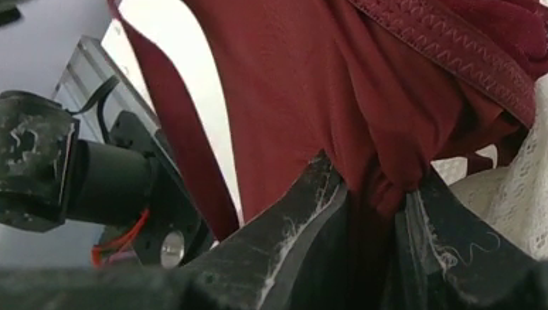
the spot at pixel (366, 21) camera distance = 11.2 centimeters
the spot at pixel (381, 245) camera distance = 11.0 centimeters
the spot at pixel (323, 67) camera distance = 11.8 centimeters
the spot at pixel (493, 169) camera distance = 13.1 centimeters
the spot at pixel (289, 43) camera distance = 12.4 centimeters
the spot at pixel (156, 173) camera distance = 53.2 centimeters
